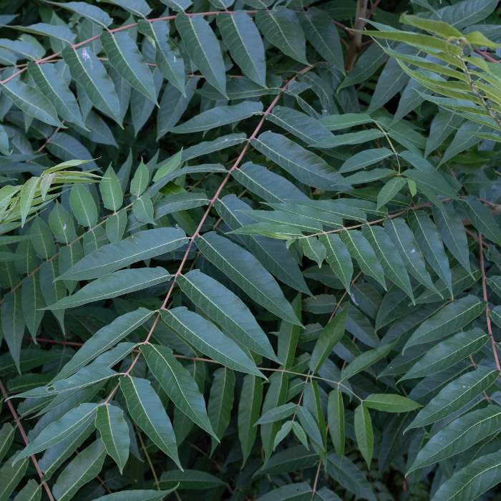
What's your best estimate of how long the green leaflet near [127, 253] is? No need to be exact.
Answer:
5 inches
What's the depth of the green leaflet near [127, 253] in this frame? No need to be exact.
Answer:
23 inches
